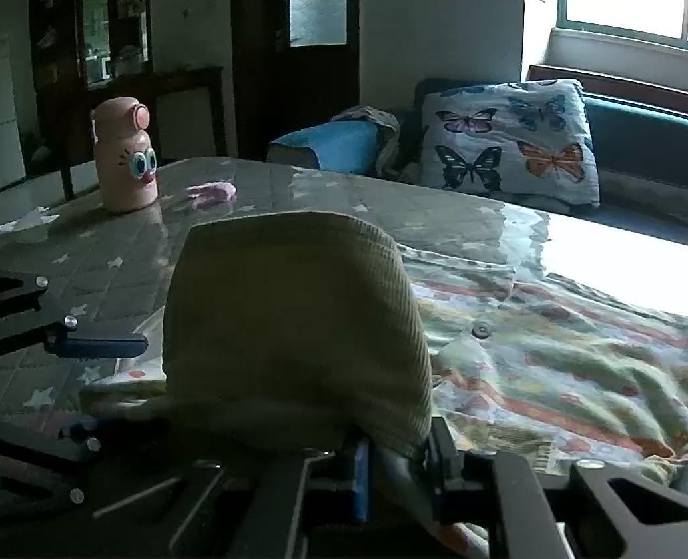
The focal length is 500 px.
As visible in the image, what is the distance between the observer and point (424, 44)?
1987 millimetres

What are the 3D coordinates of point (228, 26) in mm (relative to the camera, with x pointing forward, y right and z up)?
(2521, -690, 1444)

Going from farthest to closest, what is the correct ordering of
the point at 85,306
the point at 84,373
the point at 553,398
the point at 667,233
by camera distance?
the point at 667,233
the point at 85,306
the point at 84,373
the point at 553,398

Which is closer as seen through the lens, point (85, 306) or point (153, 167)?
point (85, 306)

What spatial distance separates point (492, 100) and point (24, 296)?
5.601 feet

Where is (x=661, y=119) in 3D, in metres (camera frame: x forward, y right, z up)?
(1.443, 1.115, 0.598)

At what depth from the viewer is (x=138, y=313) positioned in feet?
1.279

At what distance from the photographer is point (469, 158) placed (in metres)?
1.580

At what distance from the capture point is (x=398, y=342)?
128 mm

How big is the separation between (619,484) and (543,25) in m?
2.481

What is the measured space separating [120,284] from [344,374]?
377 millimetres

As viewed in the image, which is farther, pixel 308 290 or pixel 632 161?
pixel 632 161

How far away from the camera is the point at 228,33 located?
2.537 m

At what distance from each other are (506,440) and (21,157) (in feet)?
16.817

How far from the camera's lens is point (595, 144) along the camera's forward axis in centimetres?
161.5

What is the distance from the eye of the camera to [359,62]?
2201 mm

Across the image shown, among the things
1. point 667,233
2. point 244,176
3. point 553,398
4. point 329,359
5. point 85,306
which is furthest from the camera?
point 667,233

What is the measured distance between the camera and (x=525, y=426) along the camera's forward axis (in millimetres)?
251

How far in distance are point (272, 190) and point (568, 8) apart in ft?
7.771

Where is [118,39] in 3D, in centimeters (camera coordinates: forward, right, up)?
(318.5, -175.3, 183.0)

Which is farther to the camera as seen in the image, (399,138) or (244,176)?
(399,138)

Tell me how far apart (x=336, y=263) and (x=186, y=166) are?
77.4 centimetres

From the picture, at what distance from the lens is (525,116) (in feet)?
5.158
